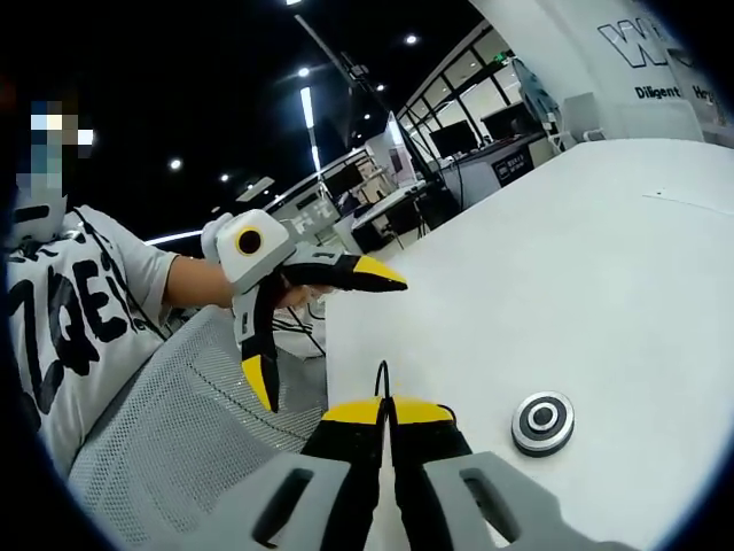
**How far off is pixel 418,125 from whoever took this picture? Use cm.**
392.8 cm

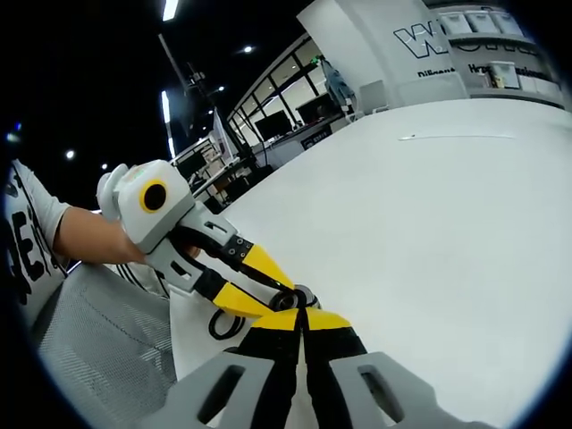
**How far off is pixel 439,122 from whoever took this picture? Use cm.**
34.7 cm

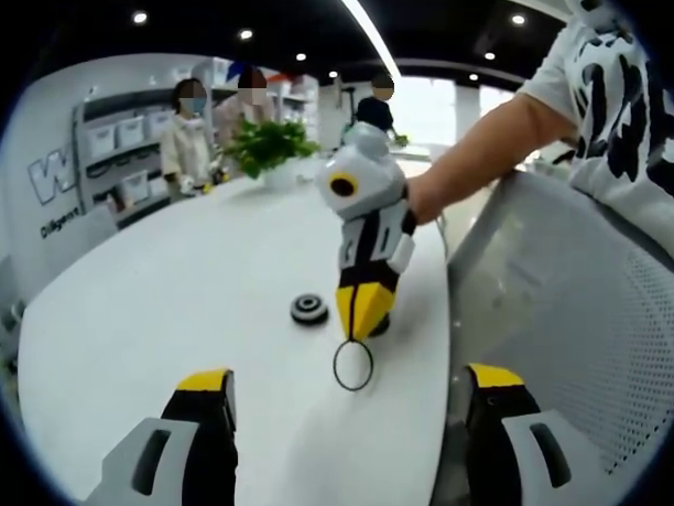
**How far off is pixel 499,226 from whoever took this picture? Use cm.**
27.4 cm

